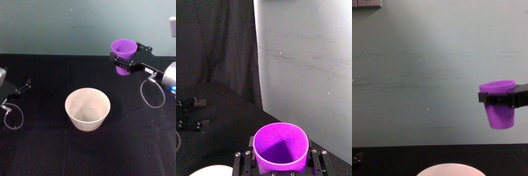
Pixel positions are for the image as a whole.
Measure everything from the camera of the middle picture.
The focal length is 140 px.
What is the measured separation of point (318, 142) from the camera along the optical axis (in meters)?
0.819

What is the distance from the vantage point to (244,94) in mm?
987

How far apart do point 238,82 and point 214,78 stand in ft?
0.504

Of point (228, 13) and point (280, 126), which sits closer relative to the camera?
point (280, 126)

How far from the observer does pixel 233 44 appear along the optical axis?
890 mm

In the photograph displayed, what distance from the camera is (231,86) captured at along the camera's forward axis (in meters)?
0.981

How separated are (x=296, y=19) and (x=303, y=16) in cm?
4.0

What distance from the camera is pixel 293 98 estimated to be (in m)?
0.860

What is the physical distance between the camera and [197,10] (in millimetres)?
725

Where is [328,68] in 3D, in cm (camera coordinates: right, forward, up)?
(29.5, 64.6, 9.0)

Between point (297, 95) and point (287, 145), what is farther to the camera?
point (297, 95)

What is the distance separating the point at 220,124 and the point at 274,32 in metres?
0.575

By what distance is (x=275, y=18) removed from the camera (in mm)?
791

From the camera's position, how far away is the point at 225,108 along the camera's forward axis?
2.063 ft

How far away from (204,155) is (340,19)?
680 millimetres

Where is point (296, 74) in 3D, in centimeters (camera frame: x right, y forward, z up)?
(17.9, 78.9, 7.4)

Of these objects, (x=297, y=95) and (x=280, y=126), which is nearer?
(x=280, y=126)

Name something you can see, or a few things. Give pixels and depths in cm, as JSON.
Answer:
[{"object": "cup", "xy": [281, 147], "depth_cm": 16.2}]
